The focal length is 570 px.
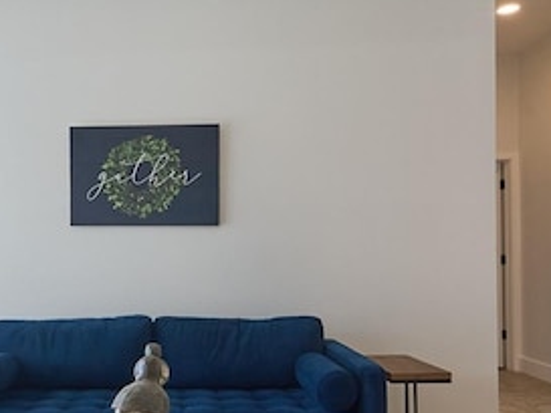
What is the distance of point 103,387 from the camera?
2.97m

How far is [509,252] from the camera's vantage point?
6.20 metres

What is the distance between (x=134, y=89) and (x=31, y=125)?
26.7 inches

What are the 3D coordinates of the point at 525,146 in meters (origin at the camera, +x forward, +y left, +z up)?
(6.05, -2.24, 0.54)

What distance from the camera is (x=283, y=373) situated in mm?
3151

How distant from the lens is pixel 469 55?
12.4ft

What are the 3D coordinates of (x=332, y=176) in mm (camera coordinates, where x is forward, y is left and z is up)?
(3635, -302, 173)

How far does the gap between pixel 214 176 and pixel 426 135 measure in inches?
50.4

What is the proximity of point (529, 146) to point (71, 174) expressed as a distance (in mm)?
4392

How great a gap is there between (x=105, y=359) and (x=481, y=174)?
2.44 metres

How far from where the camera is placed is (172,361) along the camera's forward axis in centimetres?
307

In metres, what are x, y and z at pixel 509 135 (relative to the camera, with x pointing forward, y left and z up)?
(6.18, -2.14, 0.65)

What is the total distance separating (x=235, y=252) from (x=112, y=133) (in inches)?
41.2

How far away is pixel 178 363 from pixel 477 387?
1.79m

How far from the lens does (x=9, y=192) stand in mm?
3319

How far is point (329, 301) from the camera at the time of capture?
11.7 feet

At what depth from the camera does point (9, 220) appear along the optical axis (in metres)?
3.31

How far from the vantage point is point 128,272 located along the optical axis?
3.41 m
